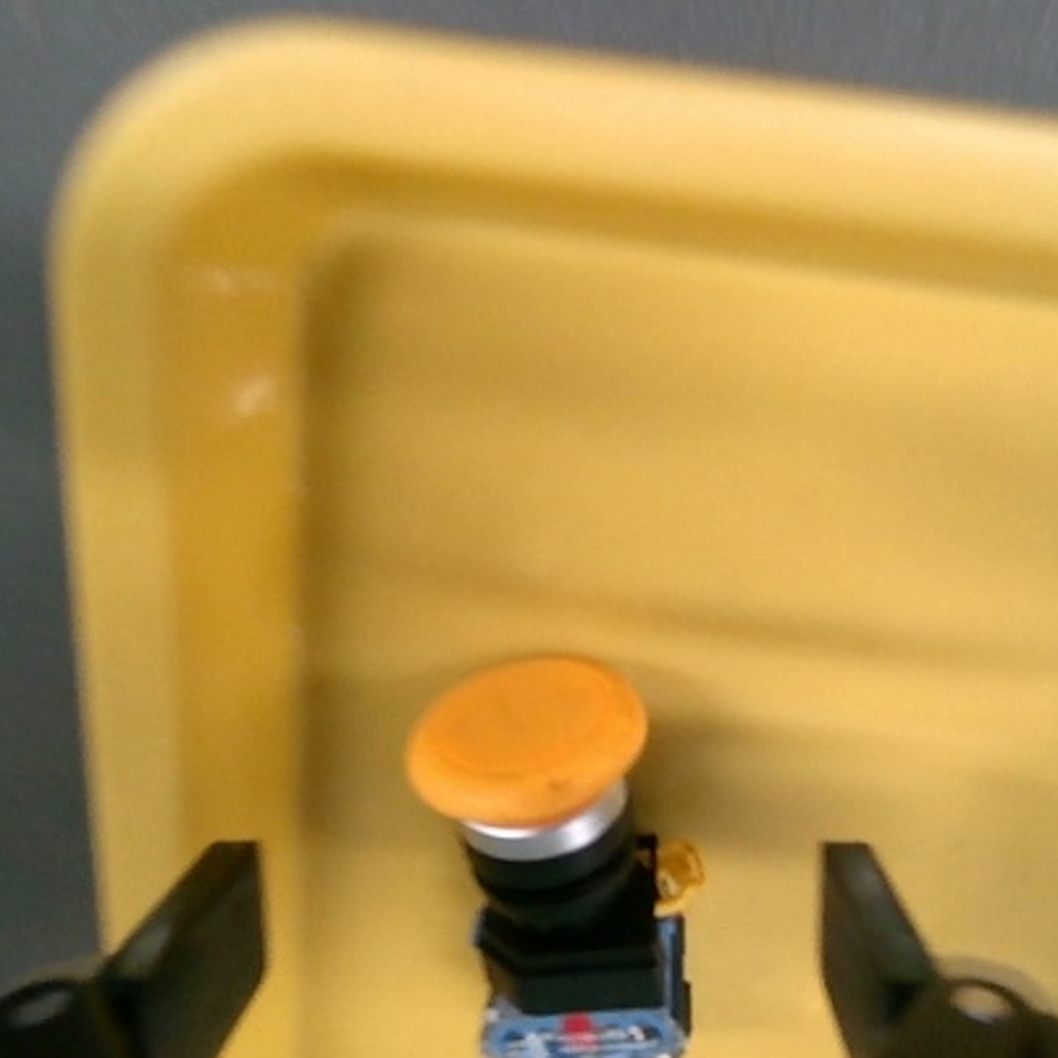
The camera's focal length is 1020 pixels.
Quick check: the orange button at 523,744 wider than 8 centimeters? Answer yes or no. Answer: No.
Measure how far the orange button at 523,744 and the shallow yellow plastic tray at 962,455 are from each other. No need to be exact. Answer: Around 9 centimeters.
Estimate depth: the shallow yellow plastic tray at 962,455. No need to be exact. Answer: Around 17 centimeters.
